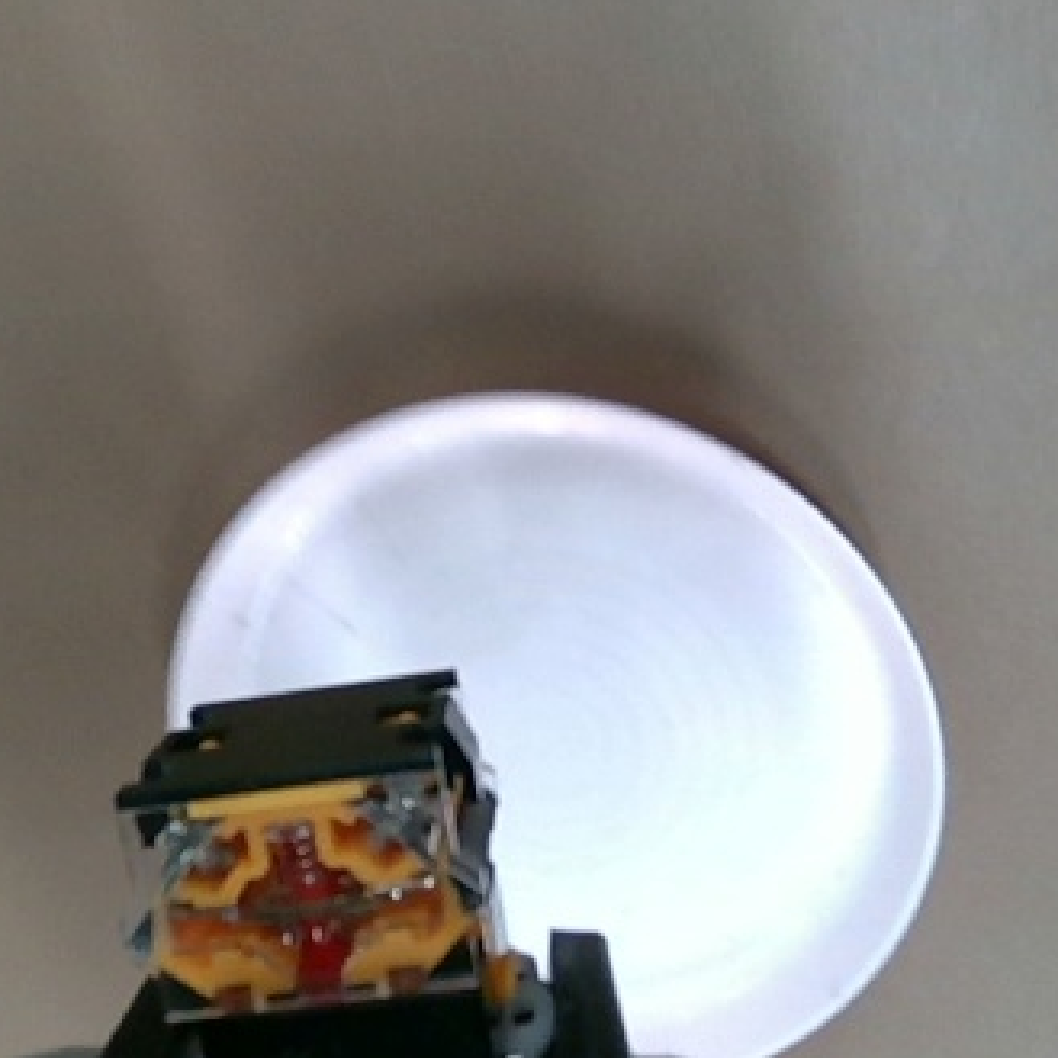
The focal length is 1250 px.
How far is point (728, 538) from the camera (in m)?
0.276
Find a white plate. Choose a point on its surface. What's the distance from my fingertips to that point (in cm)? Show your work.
Where the fingertips would meet: pixel (395, 1004), depth ≈ 16.4 cm
White plate: pixel (696, 676), depth ≈ 29.0 cm
Forward = object depth − fingertip depth = 29.0 − 16.4 = 12.6 cm
Right of the fingertips ≈ 6.2 cm
Down from the fingertips ≈ -3.1 cm
Distance = √(forward² + right² + down²) = √(12.6² + 6.2² + (-3.1)²) = 14.4 cm
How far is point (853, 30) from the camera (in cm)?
24.7
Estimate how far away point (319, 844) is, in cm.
12.2
